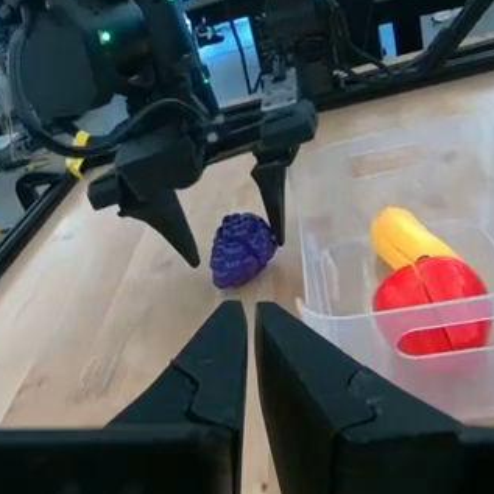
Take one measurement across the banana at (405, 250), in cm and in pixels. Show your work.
Actual size ~ 3.5 cm
Endpoints: (391, 267), (426, 227)
Apparent size = sqrt((426 - 391)**2 + (267 - 227)**2) = 53 px
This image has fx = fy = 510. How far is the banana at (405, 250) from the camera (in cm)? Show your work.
Depth = focal length * actual size / apparent size = 510 * 3.5 / 53 = 33.7 cm
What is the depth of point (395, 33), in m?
1.00
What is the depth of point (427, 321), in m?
0.20
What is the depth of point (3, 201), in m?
3.25
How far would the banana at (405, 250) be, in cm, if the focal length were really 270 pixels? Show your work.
Depth = focal length * actual size / apparent size = 270 * 3.5 / 53 = 17.8 cm
